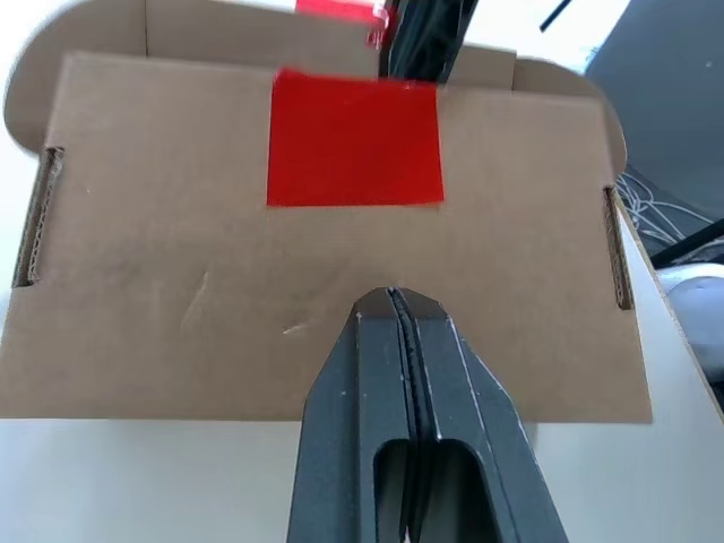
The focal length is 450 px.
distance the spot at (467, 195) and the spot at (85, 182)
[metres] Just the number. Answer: 0.094
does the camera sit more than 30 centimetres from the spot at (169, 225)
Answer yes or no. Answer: No.
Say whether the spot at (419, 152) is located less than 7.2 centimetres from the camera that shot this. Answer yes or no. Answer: No.
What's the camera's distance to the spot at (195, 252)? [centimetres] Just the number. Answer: 10.3
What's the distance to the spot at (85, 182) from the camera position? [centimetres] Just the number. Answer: 10.5
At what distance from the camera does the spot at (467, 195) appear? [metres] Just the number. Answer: 0.115
